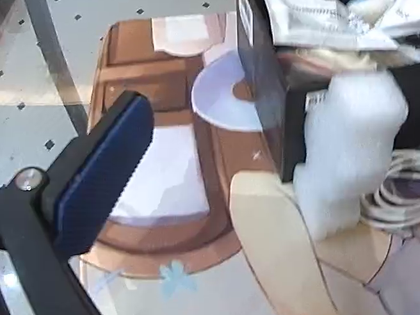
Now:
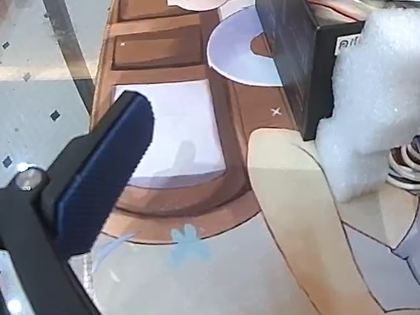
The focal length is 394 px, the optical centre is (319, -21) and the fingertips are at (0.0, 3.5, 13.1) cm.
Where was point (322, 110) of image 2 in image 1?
[296, 157]
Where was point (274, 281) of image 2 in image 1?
[255, 313]
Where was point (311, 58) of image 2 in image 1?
[283, 113]
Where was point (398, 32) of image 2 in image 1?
[358, 97]
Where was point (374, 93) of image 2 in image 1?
[340, 147]
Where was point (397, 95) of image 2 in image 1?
[360, 149]
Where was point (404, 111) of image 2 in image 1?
[367, 164]
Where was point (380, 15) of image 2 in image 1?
[342, 78]
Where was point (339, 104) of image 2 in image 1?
[310, 153]
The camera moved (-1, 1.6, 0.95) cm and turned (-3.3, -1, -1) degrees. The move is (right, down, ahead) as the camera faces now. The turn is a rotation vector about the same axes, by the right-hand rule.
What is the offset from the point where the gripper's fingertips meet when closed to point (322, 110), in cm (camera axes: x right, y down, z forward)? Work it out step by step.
Same point in image 1: (296, 157)
Lens distortion: too large to triangulate
Depth ≈ 17.4 cm
Right of the camera ≈ 0.1 cm
Down from the camera ≈ 6.0 cm
Offset = (right, down, depth) - fingertips = (0.1, 6.0, 17.4) - (0.0, 3.5, 13.1) = (0.1, 2.5, 4.3) cm
Is that point where the fingertips would close? no
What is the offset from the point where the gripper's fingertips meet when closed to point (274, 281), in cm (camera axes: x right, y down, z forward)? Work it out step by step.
Same point in image 1: (255, 313)
Lens distortion: too large to triangulate
Depth ≈ 12.2 cm
Right of the camera ≈ -1.7 cm
Down from the camera ≈ 12.0 cm
Offset = (right, down, depth) - fingertips = (-1.7, 12.0, 12.2) - (0.0, 3.5, 13.1) = (-1.7, 8.5, -0.9) cm
Is that point where the fingertips would close? no
